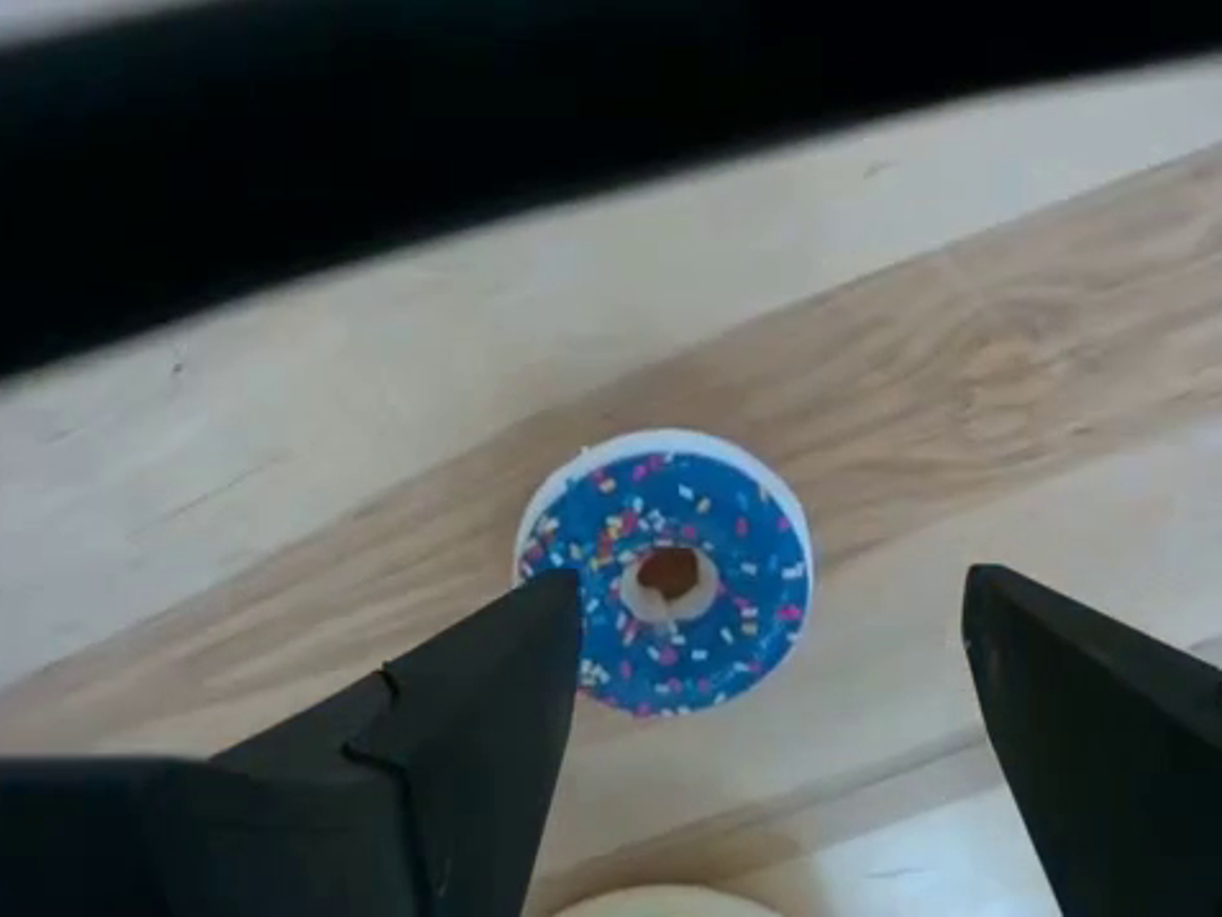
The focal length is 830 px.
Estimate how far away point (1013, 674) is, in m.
0.09
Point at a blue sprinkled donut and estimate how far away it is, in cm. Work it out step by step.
Location: (662, 490)
Edge pixels: (603, 447), (745, 691)
Apparent span = √((745 − 603)² + (691 − 447)²) = 282 px
Real span ≈ 4.9 cm
Depth = focal length × real span ÷ apparent span = 830 × 4.9 ÷ 282 = 14.4 cm
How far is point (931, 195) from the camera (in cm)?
13.8
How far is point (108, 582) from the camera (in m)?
0.15
